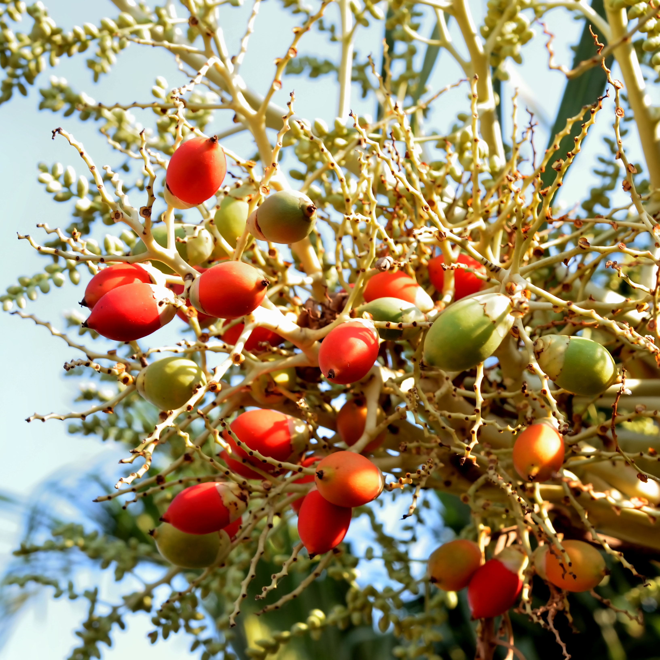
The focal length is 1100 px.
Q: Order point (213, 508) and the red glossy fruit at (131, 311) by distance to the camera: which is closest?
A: Pretty sure it's the red glossy fruit at (131, 311).
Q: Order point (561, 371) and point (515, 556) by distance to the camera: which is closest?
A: Pretty sure it's point (561, 371).
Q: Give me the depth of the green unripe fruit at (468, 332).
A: Close to 54.5 centimetres.
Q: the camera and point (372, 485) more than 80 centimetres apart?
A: No.
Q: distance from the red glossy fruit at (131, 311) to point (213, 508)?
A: Somewhere around 14.4 centimetres.
